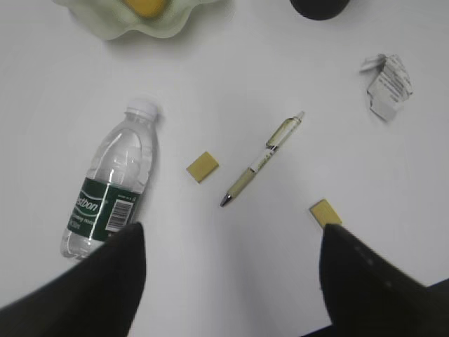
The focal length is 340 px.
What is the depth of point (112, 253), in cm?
9.4
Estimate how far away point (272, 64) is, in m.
0.42
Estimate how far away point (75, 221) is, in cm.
33.8
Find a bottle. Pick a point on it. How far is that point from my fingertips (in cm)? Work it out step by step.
Where the fingertips would meet: at (231, 246), depth ≈ 12.0 cm
Bottle: at (113, 185), depth ≈ 34.2 cm
Ahead = object depth − fingertip depth = 34.2 − 12.0 = 22.2 cm
Right of the fingertips ≈ -11.2 cm
Down from the fingertips ≈ -0.2 cm
Distance = √(ahead² + right² + down²) = √(22.2² + (-11.2)² + (-0.2)²) = 24.9 cm
